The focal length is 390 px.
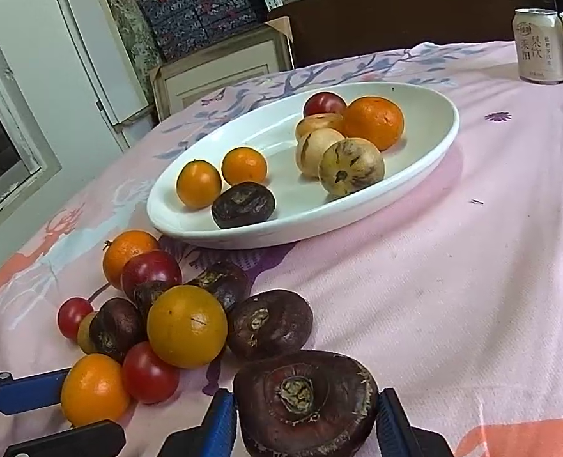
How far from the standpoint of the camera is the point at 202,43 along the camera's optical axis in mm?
1525

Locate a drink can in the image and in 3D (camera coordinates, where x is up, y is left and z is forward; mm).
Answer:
(539,46), at (227, -286, 350)

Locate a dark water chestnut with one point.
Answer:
(305, 411)

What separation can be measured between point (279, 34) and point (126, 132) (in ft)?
2.462

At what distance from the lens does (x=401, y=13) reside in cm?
107.5

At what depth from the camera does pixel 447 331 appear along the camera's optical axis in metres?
0.155

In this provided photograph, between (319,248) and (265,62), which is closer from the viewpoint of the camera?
(319,248)

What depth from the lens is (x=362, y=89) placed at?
38.1 cm

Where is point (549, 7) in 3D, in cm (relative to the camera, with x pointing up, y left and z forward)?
(70.1, -75.2, 82.7)

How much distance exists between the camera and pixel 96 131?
1434 millimetres

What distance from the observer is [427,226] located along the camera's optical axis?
218 millimetres

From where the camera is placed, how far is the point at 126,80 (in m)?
1.522

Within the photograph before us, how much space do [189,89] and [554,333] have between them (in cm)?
157.2

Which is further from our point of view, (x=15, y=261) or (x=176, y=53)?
(x=176, y=53)

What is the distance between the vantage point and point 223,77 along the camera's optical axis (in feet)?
4.620

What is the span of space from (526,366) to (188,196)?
26.4 centimetres

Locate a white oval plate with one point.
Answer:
[433, 146]

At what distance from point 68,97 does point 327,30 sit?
97.8 cm

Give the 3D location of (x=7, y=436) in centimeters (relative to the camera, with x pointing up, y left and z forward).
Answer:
(-12.5, 18.7, 18.7)

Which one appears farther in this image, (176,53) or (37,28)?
(176,53)

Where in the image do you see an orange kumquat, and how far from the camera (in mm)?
[96, 390], 163 mm
